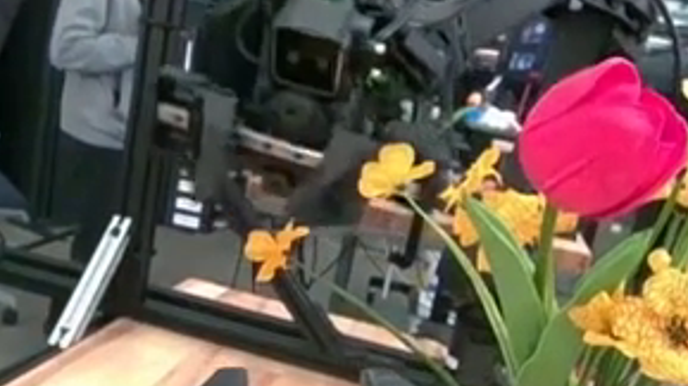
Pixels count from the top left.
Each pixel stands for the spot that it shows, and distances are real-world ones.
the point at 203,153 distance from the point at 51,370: 310 mm.
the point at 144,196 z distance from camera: 789 mm.
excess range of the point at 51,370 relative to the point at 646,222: 406 mm.
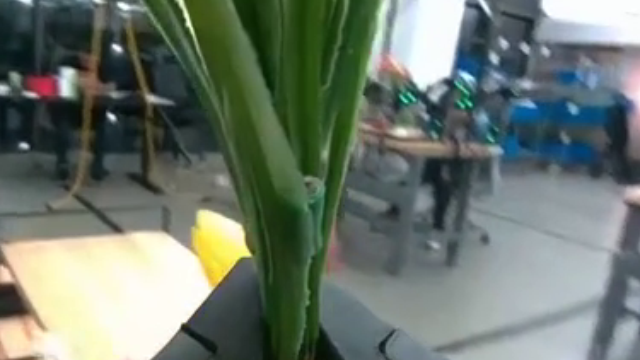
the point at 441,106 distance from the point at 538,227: 1509 mm.
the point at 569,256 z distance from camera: 4195 mm.
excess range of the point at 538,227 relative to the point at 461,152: 966 mm.
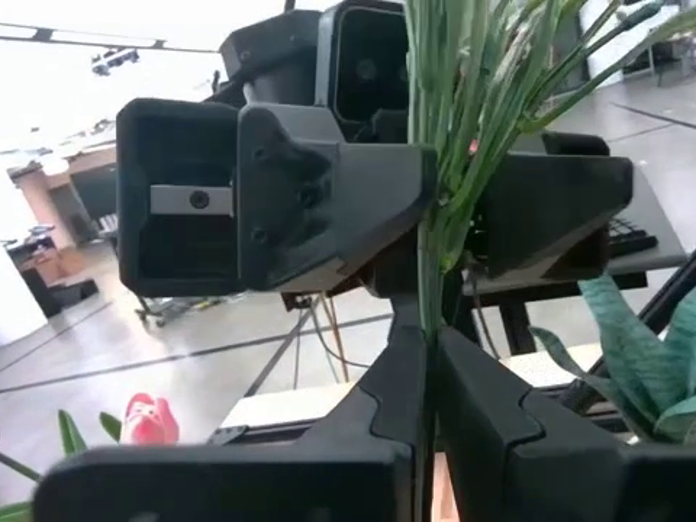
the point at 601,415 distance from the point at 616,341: 212 mm.
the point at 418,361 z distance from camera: 84 mm.
